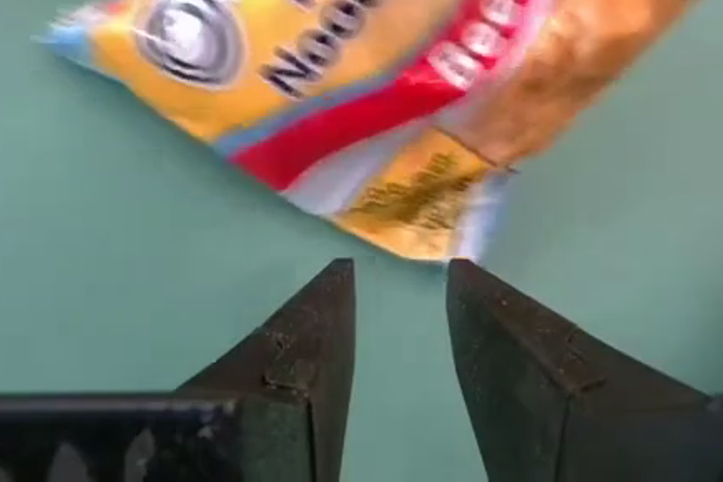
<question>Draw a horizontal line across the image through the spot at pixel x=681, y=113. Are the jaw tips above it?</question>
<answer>No.</answer>
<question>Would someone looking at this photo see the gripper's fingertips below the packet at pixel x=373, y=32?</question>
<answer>Yes.</answer>
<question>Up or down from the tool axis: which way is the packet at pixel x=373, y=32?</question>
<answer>You'd move up.</answer>
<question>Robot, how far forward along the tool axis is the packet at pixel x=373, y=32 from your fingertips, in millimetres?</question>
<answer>Estimated 19 millimetres.</answer>
